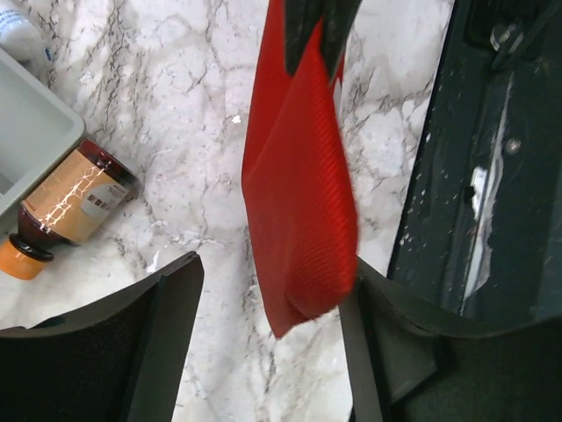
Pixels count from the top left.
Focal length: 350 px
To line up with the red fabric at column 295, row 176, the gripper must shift right.
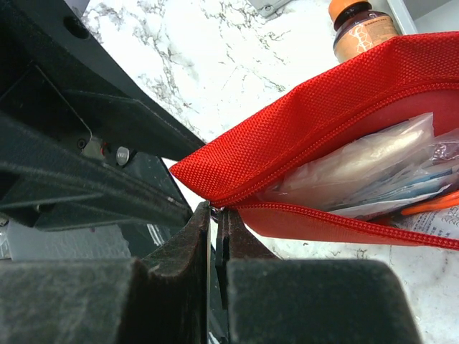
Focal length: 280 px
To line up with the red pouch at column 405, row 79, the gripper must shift right.
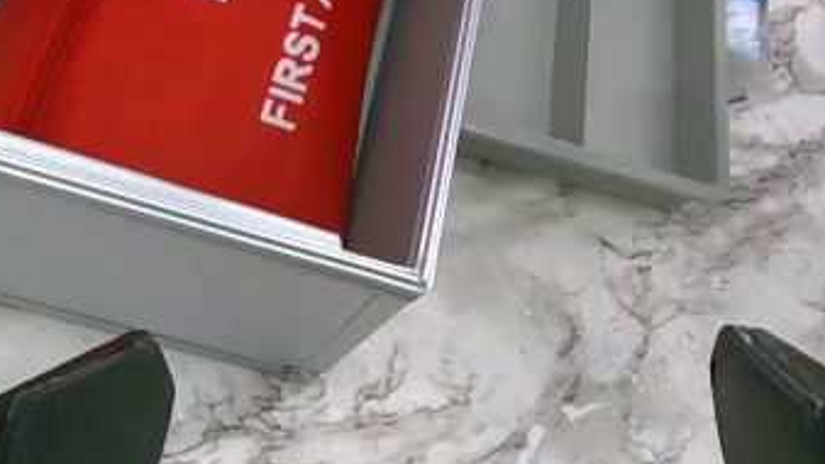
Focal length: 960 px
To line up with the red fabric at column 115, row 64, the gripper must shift left.
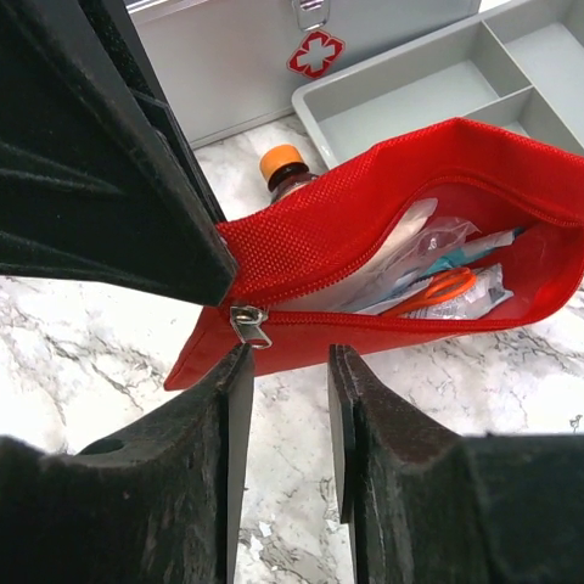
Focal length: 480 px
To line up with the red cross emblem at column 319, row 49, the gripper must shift right.
